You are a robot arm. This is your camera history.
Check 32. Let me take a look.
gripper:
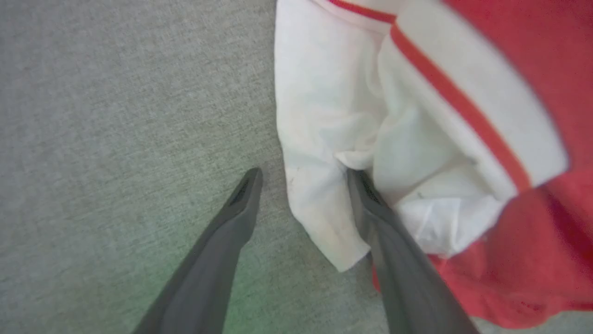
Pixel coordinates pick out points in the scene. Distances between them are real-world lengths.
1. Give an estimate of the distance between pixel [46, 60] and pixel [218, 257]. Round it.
12 cm
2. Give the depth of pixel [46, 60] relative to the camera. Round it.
10 cm
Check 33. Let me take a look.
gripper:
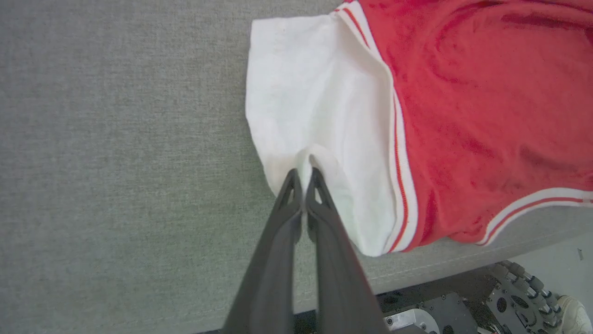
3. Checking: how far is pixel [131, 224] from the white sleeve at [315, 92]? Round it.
13 cm
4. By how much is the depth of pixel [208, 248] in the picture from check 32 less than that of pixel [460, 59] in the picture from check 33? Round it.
11 cm
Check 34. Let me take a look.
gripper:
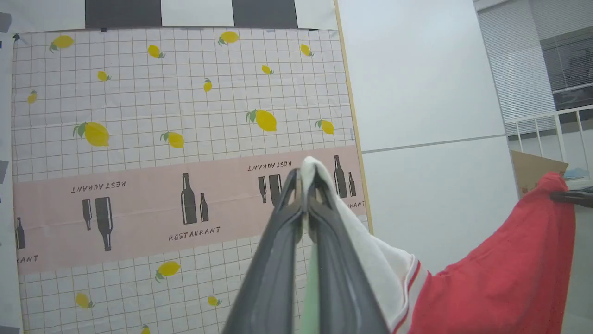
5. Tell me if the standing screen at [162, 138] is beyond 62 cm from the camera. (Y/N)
Y
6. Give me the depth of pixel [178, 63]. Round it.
83 cm
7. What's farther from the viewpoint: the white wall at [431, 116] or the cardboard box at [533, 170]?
The cardboard box
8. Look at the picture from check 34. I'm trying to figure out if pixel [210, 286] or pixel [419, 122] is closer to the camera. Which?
Pixel [210, 286]
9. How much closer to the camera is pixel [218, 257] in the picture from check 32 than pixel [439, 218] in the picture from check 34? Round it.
119 cm
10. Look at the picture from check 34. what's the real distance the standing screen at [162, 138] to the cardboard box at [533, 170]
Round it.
323 cm
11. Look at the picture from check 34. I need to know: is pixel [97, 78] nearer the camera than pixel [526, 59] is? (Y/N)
Y
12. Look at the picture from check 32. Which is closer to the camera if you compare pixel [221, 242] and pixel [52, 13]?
Pixel [221, 242]
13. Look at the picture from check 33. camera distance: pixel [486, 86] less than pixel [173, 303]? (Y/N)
N
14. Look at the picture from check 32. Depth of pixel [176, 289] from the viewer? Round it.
5 cm
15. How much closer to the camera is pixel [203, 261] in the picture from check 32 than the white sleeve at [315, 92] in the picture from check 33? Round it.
8 cm
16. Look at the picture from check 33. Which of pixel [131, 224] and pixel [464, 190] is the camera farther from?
Pixel [464, 190]
